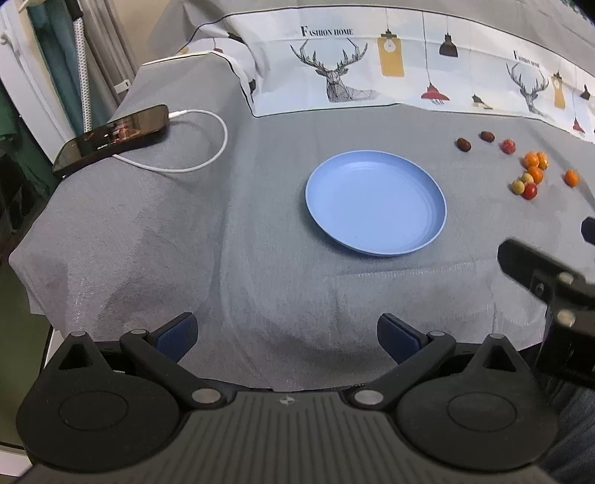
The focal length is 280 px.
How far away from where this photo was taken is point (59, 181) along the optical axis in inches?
10.10

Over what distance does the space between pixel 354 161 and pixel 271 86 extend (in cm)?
32.8

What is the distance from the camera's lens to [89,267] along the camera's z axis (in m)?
0.189

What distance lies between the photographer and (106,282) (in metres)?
0.192

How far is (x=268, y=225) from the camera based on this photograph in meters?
0.378

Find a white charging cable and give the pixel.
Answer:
(225, 136)

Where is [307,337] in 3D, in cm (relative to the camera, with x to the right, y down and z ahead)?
(1.9, 9.7, 29.2)

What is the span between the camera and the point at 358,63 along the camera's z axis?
55.2 cm

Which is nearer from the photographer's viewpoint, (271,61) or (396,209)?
(396,209)

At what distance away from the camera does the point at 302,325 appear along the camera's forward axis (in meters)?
0.300

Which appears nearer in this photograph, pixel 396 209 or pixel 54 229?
pixel 54 229

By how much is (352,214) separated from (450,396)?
1.074ft

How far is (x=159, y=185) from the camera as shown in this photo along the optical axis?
256mm

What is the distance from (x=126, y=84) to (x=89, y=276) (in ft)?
2.365

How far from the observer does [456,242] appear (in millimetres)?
326

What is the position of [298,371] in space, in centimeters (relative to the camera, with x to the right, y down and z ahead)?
(0.9, 13.1, 27.4)

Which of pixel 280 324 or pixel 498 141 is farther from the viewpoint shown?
pixel 498 141

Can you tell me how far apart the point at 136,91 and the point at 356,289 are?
486 mm

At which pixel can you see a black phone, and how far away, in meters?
(112, 138), 0.258 meters
